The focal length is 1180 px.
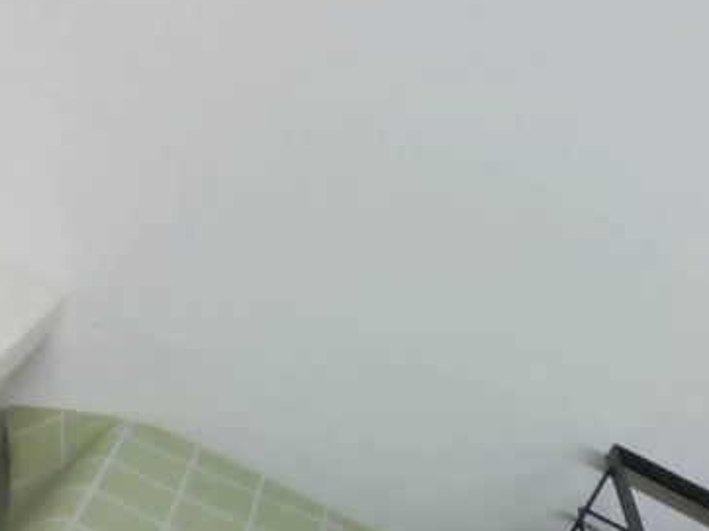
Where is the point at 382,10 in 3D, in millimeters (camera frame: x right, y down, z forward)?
(18, -156, 734)

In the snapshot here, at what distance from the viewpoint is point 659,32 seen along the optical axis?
2.376 feet

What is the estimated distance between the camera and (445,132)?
0.755 meters

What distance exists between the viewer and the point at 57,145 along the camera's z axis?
2.560 ft

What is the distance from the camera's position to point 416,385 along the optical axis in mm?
809

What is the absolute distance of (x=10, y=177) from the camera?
0.790 metres

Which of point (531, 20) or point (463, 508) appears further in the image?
point (463, 508)

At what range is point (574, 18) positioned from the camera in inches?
28.57

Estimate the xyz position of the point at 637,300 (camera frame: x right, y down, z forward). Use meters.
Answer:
(0.188, 0.023, 0.781)

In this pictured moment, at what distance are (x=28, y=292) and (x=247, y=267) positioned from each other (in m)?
0.152

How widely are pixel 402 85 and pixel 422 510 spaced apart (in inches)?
11.81

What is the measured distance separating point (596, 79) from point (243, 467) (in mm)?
353

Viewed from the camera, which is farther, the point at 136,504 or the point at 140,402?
the point at 140,402

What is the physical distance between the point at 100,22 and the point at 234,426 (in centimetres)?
28.3

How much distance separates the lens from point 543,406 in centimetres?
80.8

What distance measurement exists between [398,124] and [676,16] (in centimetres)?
18.1

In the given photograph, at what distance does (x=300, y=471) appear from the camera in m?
0.829

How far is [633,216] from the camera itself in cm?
76.3

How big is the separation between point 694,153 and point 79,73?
392 millimetres

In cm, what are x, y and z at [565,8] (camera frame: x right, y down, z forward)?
(12.8, -15.6, 72.4)
